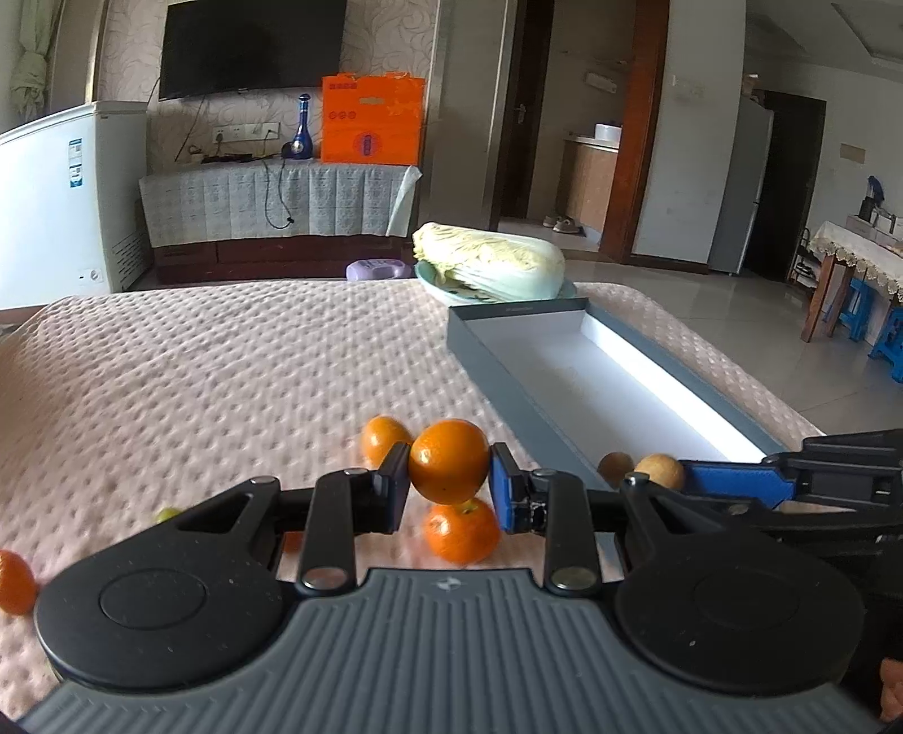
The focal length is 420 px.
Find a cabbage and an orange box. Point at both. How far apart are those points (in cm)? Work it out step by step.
Cabbage: pixel (506, 266), depth ~ 48.1 cm
Orange box: pixel (371, 116), depth ~ 147.7 cm
Difference in the image plane ~ 93.1 cm
Depth difference = 147.7 - 48.1 = 99.6 cm
Straight-line distance = sqrt(difference in the image plane**2 + depth difference**2) = sqrt(93.1**2 + 99.6**2) = 136.3 cm
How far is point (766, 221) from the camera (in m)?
2.98
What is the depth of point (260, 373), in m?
0.35
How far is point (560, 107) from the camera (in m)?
3.09
